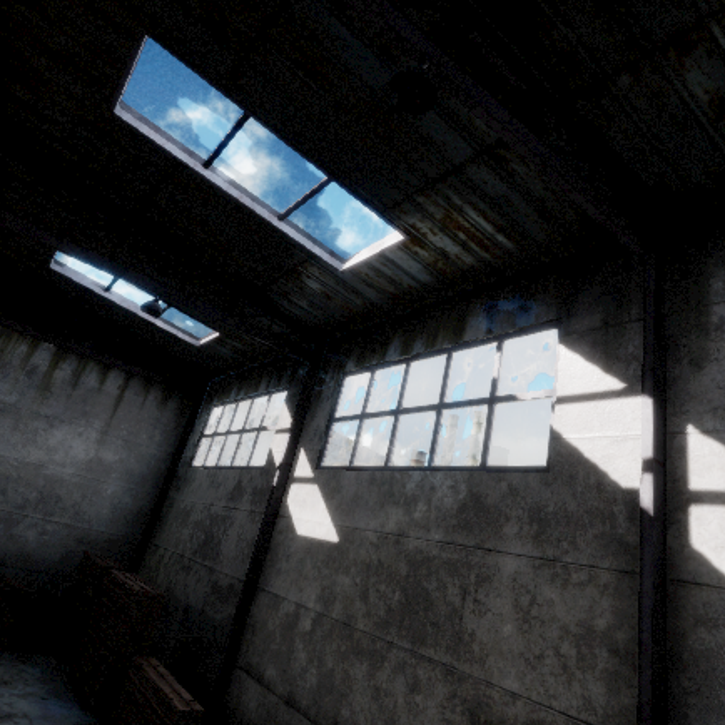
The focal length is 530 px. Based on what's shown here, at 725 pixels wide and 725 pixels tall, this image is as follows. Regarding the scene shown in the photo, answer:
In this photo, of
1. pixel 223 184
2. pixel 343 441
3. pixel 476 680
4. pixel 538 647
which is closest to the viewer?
pixel 538 647

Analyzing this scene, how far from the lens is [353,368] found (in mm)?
11270

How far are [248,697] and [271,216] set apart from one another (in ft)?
27.2

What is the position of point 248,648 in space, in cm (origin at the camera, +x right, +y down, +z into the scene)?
(-208, 520, 1047)

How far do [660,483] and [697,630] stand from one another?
1.25 m

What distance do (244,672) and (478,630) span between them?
5.65 metres

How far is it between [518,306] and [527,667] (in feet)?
14.9

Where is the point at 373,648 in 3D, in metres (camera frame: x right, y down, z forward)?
(0.17, 3.91, 7.81)

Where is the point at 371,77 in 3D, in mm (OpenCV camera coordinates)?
(106, -3268, 5822)

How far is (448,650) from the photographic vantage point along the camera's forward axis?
6747 mm

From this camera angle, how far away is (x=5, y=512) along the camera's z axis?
15.7m

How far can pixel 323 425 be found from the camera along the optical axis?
11.4 m

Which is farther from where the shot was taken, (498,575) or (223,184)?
(223,184)

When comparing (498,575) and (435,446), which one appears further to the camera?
(435,446)

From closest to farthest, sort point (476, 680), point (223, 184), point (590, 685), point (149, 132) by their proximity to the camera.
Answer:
1. point (590, 685)
2. point (476, 680)
3. point (149, 132)
4. point (223, 184)

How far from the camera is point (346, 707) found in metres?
7.82

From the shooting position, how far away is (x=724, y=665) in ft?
14.6

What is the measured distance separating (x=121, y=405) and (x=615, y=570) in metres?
16.0

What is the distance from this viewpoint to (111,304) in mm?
15523

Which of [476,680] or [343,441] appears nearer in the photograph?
[476,680]

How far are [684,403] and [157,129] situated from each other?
8099mm

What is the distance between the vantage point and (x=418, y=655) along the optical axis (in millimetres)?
7101

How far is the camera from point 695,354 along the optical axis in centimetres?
546
